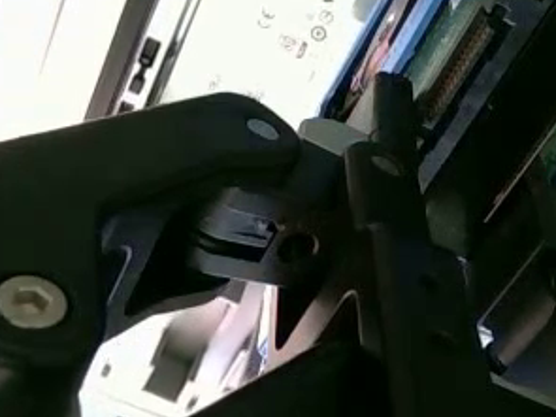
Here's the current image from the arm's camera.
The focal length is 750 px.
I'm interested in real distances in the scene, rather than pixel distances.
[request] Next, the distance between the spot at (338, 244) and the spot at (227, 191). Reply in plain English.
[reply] Measured point to point, the spot at (338, 244) and the spot at (227, 191) are 0.018 meters apart.
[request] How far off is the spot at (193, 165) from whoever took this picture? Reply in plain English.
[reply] The range from the camera to the spot at (193, 165) is 0.099 meters.
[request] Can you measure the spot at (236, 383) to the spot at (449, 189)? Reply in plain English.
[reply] A straight line from the spot at (236, 383) to the spot at (449, 189) would be 0.538 meters long.
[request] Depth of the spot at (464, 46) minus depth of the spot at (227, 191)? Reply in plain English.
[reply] The extra depth of the spot at (464, 46) over the spot at (227, 191) is 0.026 meters.
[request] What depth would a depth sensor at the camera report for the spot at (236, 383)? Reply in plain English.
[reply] The spot at (236, 383) sits 0.647 meters from the camera.
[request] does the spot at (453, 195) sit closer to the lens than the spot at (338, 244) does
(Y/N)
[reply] N
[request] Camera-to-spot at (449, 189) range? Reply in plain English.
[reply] Along the camera's viewing axis, the spot at (449, 189) is 0.136 meters out.
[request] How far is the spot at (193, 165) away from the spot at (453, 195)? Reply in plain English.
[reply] Measured point to point, the spot at (193, 165) and the spot at (453, 195) are 0.057 meters apart.
